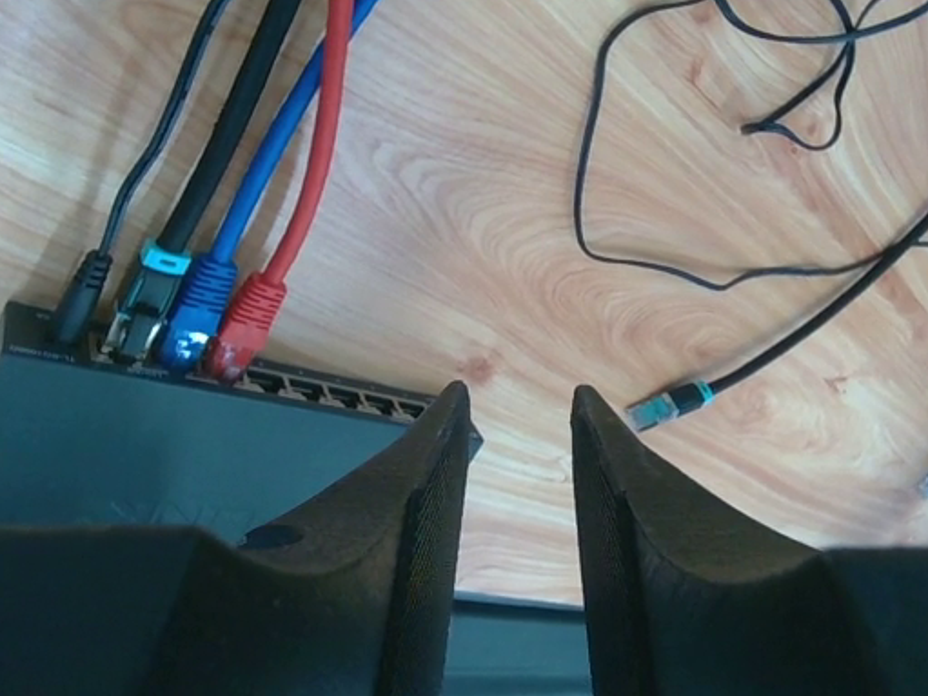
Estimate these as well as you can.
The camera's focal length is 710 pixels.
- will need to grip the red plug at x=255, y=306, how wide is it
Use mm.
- 14 millimeters
